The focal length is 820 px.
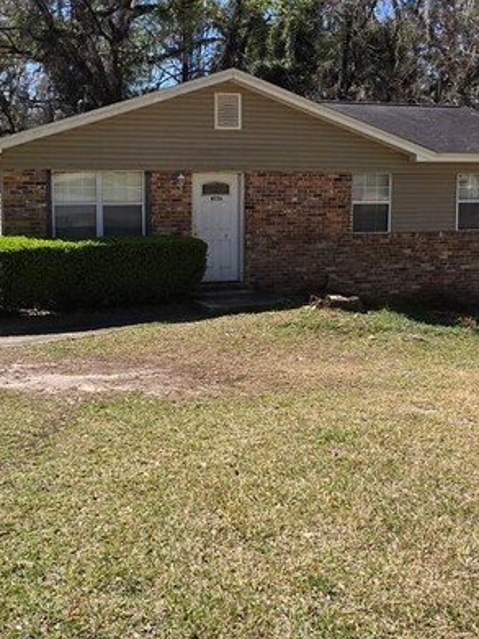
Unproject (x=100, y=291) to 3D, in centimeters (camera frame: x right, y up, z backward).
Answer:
(-220, 46, -1285)

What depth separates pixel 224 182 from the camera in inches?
570

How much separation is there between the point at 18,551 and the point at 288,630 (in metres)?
1.44

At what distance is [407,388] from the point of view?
8326 mm

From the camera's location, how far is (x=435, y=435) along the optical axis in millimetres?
6529

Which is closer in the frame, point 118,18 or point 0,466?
point 0,466

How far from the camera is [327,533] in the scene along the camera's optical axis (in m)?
4.49

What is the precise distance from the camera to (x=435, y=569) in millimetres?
4123

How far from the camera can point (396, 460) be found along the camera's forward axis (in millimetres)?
5820

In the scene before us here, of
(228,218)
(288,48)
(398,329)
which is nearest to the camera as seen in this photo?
(398,329)

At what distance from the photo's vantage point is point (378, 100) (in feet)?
83.4

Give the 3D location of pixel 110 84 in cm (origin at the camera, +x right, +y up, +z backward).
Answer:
(-458, 836, -2832)

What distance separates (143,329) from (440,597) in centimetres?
805

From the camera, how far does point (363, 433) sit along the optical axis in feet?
21.2

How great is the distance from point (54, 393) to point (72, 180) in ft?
22.4

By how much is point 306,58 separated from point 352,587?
921 inches

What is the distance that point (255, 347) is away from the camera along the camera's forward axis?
10.2 m

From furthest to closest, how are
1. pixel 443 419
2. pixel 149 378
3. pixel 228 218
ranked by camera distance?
pixel 228 218, pixel 149 378, pixel 443 419

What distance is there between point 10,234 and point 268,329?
4.86m

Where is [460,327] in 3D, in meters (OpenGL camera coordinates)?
(3.44, -0.10, -12.87)

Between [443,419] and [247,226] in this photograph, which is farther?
[247,226]

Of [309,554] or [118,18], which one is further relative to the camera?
[118,18]

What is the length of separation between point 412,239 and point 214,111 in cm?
452
